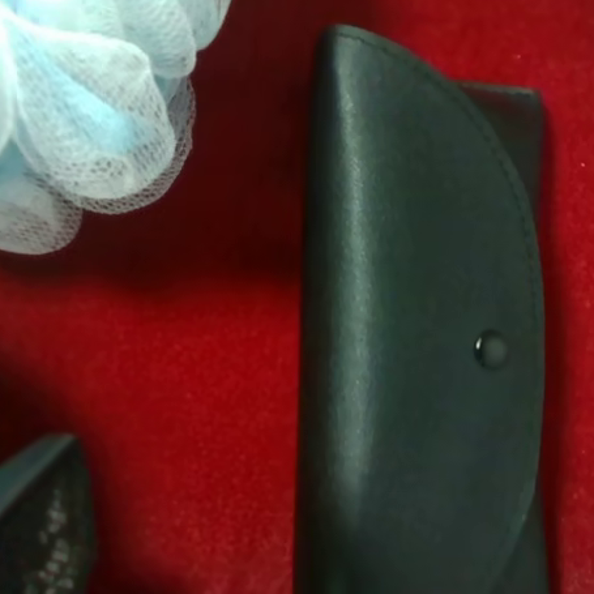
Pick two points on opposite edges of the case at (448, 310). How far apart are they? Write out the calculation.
True size ≈ 6.5 cm
Edges: (303, 310), (543, 310)
Size in pixels = 543 - 303 = 240 px
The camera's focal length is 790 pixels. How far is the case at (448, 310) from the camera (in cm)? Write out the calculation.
Depth = focal length · true size / size in pixels = 790 · 6.5 / 240 = 21.4 cm
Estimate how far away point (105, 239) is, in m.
0.237
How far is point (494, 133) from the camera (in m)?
0.217
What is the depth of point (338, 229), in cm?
20.6
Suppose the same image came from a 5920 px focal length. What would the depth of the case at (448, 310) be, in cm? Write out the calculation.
Depth = focal length · true size / size in pixels = 5920 · 6.5 / 240 = 160.3 cm
